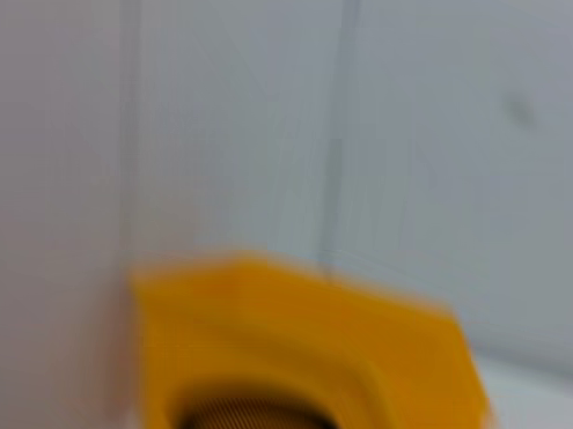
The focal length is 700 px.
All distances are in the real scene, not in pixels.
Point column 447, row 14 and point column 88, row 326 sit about 52.4 centimeters from each other.
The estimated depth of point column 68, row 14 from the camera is 42.4 centimeters.
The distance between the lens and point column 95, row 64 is 45.1 centimeters.
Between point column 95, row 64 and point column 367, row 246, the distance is 47.2 centimeters.
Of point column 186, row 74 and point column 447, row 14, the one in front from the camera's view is point column 186, row 74.
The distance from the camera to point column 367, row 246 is 84.7 centimeters.
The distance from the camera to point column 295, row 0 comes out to 68.7 centimeters.
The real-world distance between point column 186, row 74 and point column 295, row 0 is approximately 19.5 centimeters.
